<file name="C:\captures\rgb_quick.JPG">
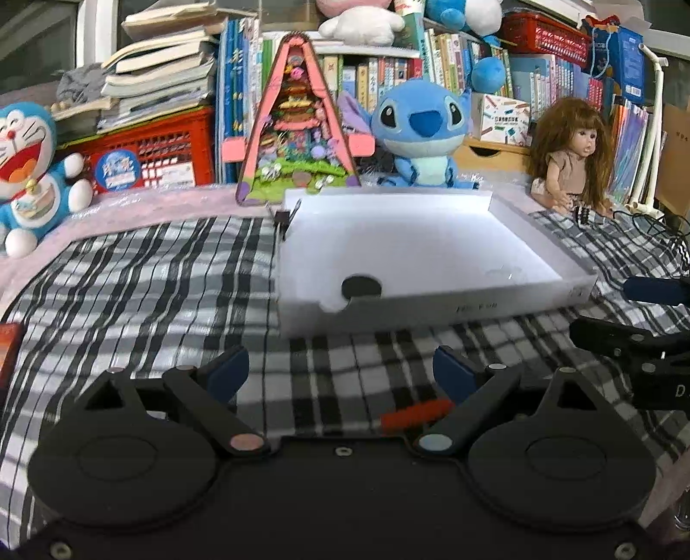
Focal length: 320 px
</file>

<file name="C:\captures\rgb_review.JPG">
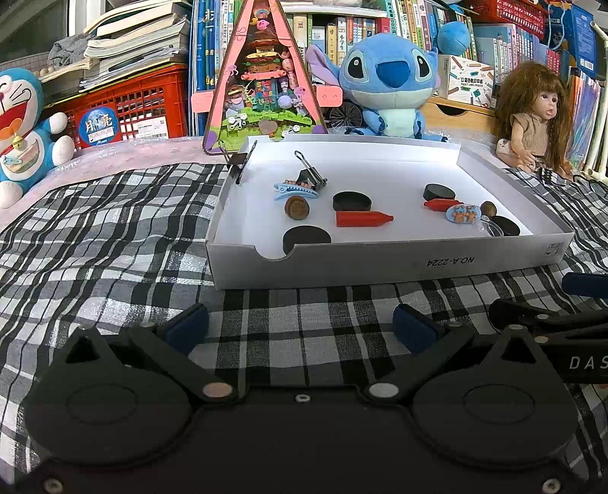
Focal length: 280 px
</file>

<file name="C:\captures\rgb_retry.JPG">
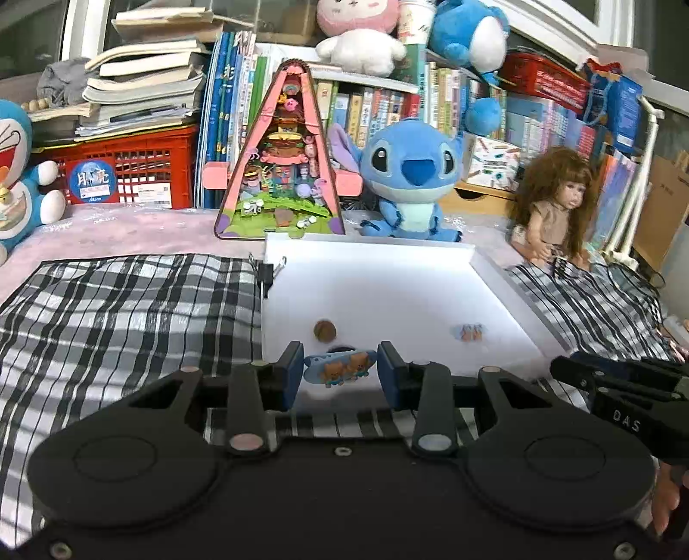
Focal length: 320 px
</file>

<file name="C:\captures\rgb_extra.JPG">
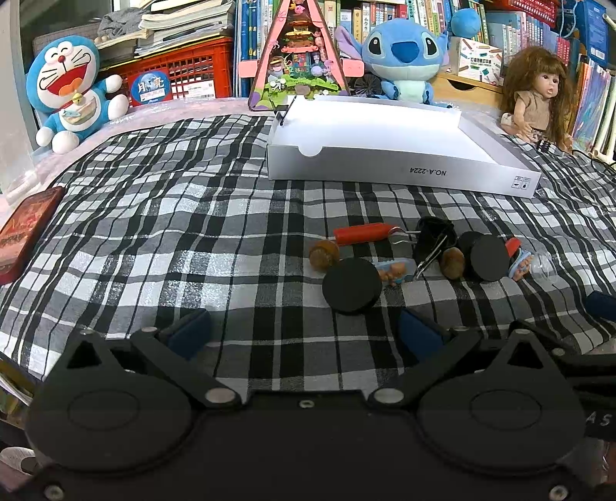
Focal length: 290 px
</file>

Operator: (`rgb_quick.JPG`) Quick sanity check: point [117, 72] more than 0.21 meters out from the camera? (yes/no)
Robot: yes
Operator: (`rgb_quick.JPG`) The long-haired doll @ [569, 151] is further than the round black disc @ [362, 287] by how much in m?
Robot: 0.202 meters
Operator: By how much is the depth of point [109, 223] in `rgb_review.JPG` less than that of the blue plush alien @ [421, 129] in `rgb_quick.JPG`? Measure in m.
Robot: 0.189 meters
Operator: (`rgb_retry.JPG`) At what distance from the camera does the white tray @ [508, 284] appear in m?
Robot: 0.378 meters
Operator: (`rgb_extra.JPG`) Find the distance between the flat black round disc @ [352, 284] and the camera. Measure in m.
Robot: 0.152 meters
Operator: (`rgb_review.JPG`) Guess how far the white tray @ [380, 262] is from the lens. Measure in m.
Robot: 0.158 meters
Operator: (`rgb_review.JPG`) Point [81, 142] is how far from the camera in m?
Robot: 0.423 meters
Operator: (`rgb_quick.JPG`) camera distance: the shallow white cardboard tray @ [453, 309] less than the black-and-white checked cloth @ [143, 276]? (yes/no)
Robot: yes
